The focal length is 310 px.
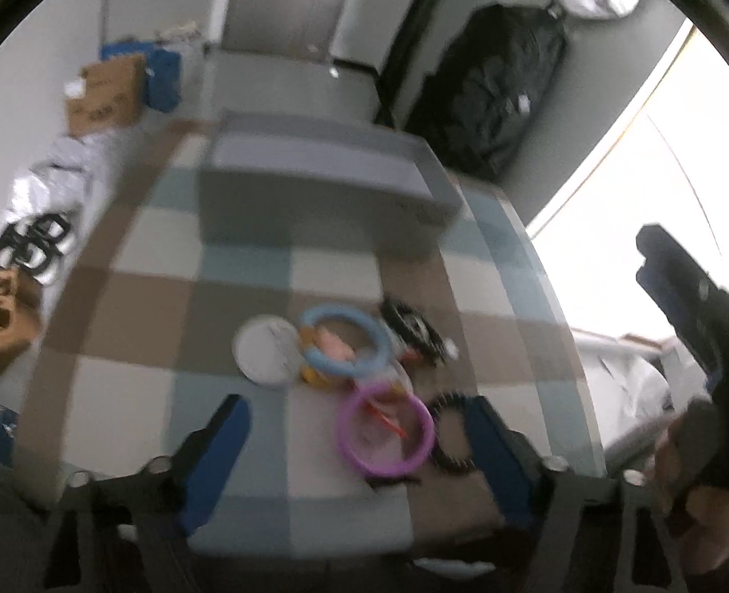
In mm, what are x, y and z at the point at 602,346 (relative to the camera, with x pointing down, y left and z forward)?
(166, -896, 924)

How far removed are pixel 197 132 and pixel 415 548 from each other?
1.327 feet

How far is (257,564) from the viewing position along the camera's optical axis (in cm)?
10.1

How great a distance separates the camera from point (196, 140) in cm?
26.4

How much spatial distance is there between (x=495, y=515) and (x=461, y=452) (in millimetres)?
50

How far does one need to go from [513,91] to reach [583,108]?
121mm

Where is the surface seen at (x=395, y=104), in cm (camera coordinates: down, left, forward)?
(-87.7, -14.7, 124.4)

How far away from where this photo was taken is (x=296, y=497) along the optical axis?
129 millimetres

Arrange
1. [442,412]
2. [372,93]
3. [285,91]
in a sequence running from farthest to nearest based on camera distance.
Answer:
[372,93] > [285,91] > [442,412]

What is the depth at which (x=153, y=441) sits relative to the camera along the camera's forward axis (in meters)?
0.119

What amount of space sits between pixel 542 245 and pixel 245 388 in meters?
0.552

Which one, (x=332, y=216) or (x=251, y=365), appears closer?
(x=251, y=365)

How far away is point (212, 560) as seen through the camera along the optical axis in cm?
9.5

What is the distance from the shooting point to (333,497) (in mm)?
134

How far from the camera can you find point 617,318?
0.770m

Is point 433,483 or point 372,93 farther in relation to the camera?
point 372,93

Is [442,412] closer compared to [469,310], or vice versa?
[442,412]

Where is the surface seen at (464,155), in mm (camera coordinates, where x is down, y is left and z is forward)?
(-256, -181, 508)

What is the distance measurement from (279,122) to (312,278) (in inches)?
5.40

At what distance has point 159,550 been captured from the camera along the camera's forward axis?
0.036 m

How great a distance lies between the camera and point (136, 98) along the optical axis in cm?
65.9

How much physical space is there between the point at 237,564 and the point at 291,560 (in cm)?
2.6

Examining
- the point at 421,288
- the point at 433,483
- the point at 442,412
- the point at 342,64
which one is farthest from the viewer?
the point at 342,64
